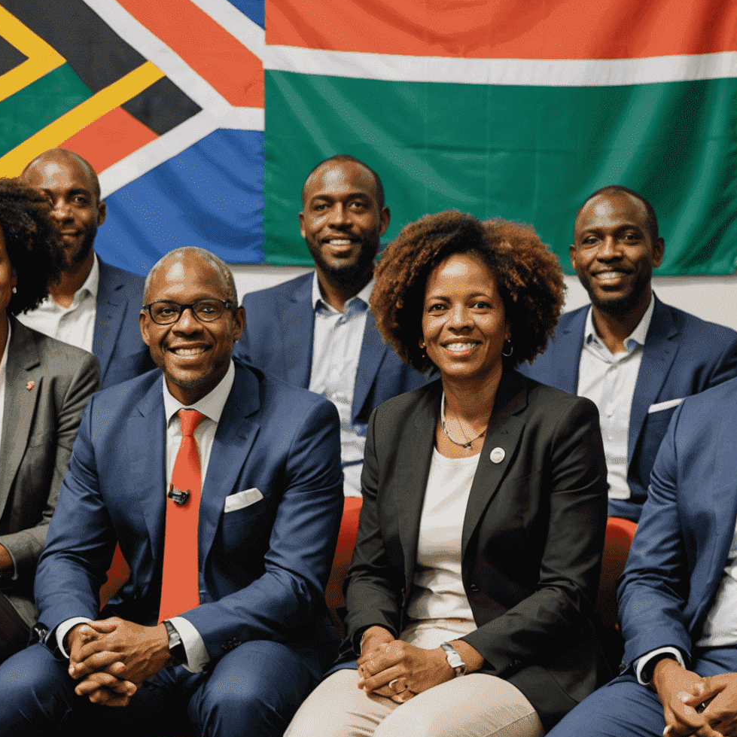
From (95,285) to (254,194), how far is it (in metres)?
1.08

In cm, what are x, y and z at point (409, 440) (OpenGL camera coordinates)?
(10, -17, -286)

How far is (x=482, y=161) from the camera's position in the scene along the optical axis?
5049 mm

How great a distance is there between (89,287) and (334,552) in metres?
1.67

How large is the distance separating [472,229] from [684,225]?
2359 millimetres

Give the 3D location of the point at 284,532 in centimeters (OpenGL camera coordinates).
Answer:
(-20, -38, -281)

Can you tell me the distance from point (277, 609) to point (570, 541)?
67cm

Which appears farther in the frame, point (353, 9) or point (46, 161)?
point (353, 9)

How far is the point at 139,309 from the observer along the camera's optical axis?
13.4 feet

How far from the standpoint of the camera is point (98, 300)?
416cm

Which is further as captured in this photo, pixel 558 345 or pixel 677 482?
pixel 558 345

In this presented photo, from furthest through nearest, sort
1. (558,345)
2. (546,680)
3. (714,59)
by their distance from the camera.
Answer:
(714,59) > (558,345) > (546,680)

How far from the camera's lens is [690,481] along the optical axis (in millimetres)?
2695

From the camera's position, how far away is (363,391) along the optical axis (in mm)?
3815

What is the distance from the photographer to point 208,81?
5.03m

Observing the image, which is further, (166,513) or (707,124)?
(707,124)

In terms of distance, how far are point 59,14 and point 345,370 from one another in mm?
2172

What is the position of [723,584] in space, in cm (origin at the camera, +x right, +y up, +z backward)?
(77, -47, -263)

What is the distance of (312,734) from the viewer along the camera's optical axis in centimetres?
245

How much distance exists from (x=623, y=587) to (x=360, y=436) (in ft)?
4.35

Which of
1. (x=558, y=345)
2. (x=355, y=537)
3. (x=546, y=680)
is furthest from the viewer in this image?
(x=558, y=345)

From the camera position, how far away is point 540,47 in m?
5.01

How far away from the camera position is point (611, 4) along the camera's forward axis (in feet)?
16.3
